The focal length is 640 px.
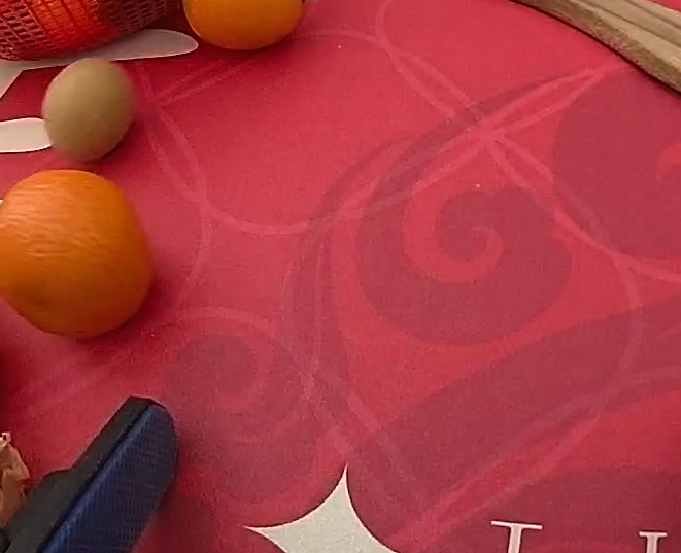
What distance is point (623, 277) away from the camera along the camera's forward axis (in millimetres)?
126

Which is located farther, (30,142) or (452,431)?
(30,142)

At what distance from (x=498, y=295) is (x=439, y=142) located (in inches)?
1.76

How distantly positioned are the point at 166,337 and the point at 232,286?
18 mm

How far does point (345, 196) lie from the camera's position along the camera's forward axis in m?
0.147

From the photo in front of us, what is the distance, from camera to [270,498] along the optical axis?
0.113 metres

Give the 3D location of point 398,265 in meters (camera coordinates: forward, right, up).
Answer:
(0.136, 0.012, 0.002)

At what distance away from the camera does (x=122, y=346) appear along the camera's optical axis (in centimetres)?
13.4

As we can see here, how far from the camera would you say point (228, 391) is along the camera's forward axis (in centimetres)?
12.6

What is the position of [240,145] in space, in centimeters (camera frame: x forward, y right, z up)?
(16.0, -2.6, 3.3)

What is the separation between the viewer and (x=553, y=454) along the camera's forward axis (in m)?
0.110

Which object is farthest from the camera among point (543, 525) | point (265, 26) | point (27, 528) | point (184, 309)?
point (265, 26)

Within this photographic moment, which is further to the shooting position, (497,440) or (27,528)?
(497,440)

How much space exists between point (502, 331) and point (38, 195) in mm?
95

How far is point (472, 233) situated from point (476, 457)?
5.0 cm

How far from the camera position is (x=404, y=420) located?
0.118 m

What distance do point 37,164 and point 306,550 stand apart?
0.130 m

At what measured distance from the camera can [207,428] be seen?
0.401 feet

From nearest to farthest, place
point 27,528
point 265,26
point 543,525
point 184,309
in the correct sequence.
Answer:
1. point 27,528
2. point 543,525
3. point 184,309
4. point 265,26

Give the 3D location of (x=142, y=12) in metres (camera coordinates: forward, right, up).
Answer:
(0.179, -0.064, 0.080)

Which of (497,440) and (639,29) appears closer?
(497,440)

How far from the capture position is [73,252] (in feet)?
0.366

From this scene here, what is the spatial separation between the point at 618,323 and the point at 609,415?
20 mm
